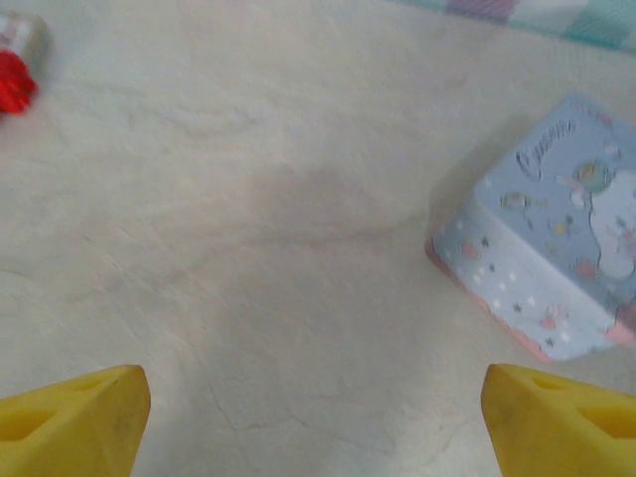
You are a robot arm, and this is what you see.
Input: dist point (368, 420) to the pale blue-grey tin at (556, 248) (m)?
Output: 0.152 m
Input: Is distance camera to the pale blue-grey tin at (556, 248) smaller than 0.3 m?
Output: yes
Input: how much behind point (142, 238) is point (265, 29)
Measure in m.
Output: 0.134 m
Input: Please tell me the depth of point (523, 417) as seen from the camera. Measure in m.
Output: 0.078 m
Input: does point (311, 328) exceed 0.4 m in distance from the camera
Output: no
